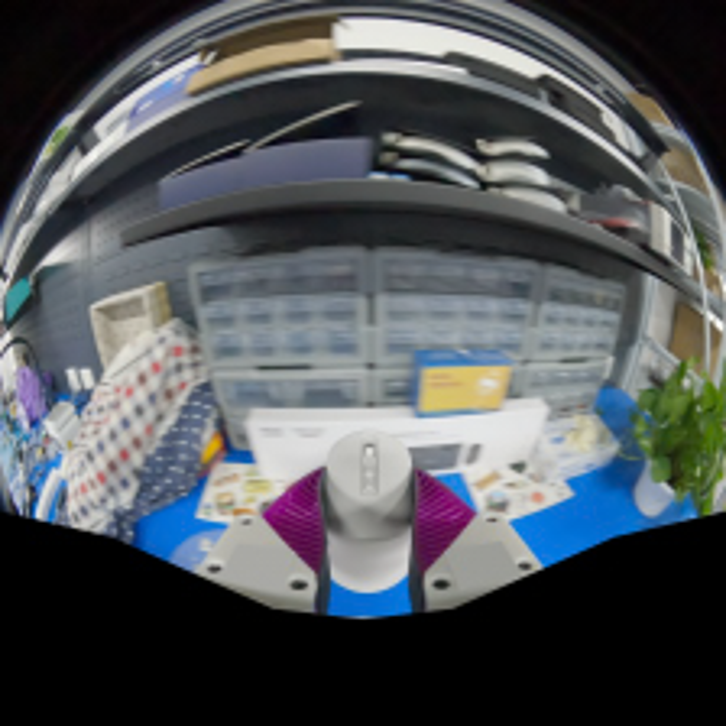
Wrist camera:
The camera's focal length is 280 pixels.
Question: How far is the point at [455, 202] from the point at [254, 461]? I need it in cm. Digits only.
Answer: 54.9

Question: Guess how far the point at [416, 393] is from the lens. I need it in cm. Digits only.
Answer: 42.0

Question: What's the as-the-crow-flies distance from the point at [585, 251] to the point at [416, 393]? I need it in cm. Digits only.
Answer: 59.5

Question: Measure the point at [419, 196] to the point at [244, 400], straight line. I need it in cm. Digits only.
Answer: 42.9

Question: Which object has the greater depth, the point at [244, 400] or the point at [419, 196]?
Answer: point at [244, 400]

Question: What depth does the camera see the point at [585, 251] at? I need it in cm. Digits only.
Answer: 50.9

Question: Check whether the point at [309, 218] lies at a greater depth than the point at [455, 202]. Reply YES or NO.
Answer: YES

